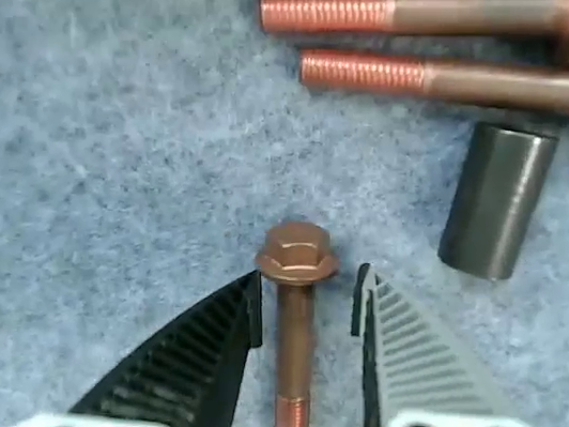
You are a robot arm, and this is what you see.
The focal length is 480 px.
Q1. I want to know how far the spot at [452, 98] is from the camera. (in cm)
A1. 10.6 cm.

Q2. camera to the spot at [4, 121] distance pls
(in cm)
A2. 11.8 cm.

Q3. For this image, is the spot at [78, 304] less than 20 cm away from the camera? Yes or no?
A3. Yes.

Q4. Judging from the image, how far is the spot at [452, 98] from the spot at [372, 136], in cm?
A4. 2.0 cm.

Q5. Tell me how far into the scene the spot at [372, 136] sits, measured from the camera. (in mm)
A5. 116 mm.

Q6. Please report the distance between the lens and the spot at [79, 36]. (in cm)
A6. 11.1 cm.

